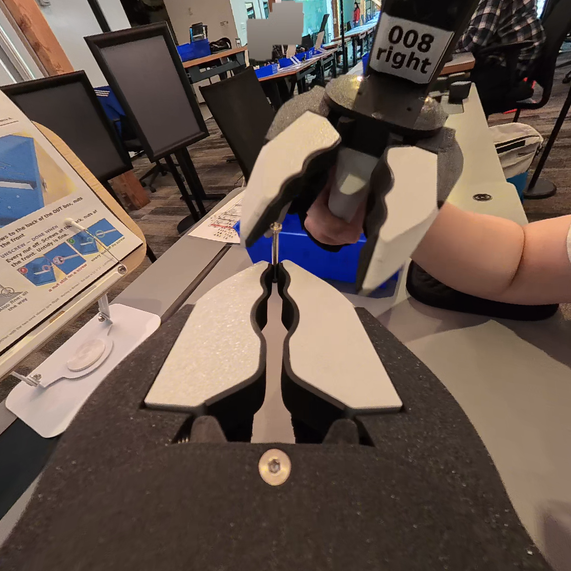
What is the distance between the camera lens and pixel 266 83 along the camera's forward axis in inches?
148.90

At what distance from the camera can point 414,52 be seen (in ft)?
0.49

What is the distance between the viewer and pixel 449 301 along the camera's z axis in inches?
15.60

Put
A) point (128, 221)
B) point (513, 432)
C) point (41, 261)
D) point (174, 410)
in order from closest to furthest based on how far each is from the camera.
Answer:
1. point (174, 410)
2. point (513, 432)
3. point (41, 261)
4. point (128, 221)

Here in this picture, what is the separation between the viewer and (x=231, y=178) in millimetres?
3022

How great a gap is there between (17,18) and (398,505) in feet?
10.98

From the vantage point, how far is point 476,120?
3.321ft

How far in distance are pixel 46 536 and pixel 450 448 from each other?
0.08 m

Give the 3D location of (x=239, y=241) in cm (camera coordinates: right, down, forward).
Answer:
(-11.6, -10.8, 64.3)

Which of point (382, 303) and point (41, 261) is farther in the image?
point (382, 303)

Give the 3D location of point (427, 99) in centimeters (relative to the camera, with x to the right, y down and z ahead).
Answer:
(8.5, -11.3, 16.2)

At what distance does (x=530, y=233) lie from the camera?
0.33 metres

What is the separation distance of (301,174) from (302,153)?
15 millimetres

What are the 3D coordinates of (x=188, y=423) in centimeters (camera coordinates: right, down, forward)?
(-2.2, 3.1, 6.0)

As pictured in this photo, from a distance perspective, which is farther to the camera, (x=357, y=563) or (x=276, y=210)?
(x=276, y=210)

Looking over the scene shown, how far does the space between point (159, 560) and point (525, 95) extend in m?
2.42

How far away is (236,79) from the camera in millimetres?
1198

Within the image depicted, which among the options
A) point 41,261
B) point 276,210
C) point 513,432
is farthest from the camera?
point 41,261

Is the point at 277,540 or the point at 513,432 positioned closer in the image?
the point at 277,540

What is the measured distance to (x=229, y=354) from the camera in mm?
77

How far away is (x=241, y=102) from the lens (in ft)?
3.98

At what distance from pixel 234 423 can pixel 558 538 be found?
327mm

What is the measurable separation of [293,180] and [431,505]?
11.6 centimetres
